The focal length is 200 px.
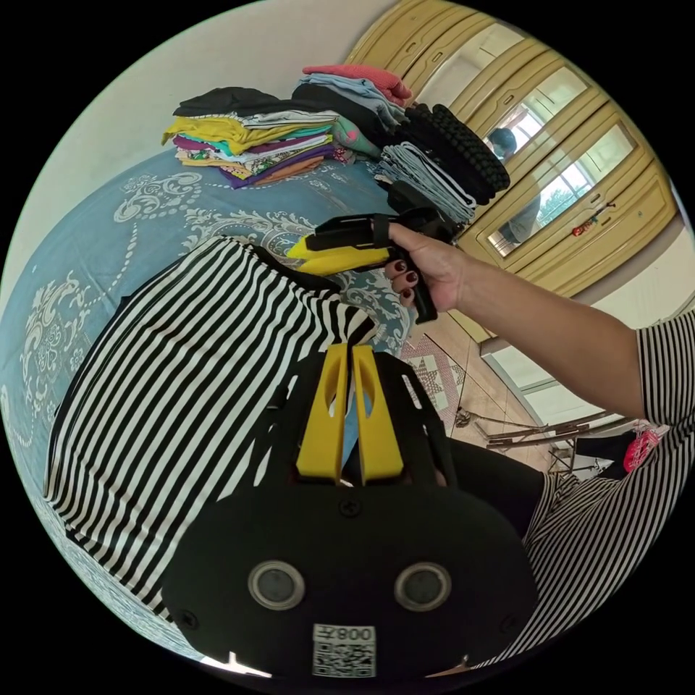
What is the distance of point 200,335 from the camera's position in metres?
0.235

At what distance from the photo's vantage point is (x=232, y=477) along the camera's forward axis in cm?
18.9

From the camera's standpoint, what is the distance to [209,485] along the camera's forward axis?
174 mm

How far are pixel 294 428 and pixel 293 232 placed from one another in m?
0.420

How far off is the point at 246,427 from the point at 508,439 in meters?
1.596

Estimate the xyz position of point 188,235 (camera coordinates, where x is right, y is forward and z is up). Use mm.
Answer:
(-310, 277, 226)

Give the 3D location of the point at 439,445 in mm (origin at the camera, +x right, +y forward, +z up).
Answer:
(34, 69, -35)

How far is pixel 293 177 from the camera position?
46.5 centimetres

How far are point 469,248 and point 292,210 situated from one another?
3.806 feet

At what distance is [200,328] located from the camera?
237mm

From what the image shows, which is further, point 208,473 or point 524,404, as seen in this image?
point 524,404

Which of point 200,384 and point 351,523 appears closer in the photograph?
point 351,523

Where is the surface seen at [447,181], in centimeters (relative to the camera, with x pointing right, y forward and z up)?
(34.7, 52.2, 61.4)

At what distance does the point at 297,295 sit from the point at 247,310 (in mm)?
80

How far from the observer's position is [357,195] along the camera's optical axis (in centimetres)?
55.0

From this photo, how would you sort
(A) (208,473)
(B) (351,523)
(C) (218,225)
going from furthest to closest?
1. (C) (218,225)
2. (A) (208,473)
3. (B) (351,523)

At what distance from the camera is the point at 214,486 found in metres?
0.176

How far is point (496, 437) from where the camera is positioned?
45.61 inches

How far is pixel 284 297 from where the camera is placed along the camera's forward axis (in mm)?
295

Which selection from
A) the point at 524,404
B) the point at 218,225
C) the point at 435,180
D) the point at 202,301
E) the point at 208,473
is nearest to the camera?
the point at 208,473

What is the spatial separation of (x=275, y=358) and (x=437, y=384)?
1164mm

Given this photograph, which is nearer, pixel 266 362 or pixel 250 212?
pixel 266 362

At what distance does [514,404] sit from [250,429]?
218.1cm
